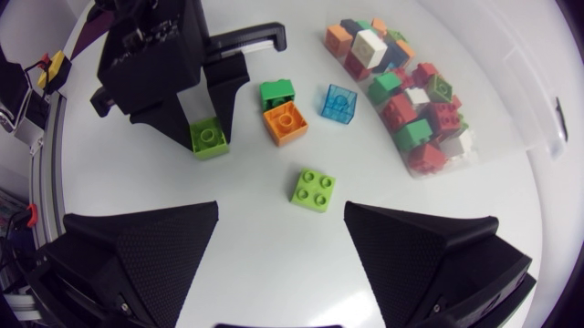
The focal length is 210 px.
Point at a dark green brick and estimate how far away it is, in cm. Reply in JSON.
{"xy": [277, 93], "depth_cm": 19.1}
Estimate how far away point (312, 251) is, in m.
0.175
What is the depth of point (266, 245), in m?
0.175
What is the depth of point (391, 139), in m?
0.217
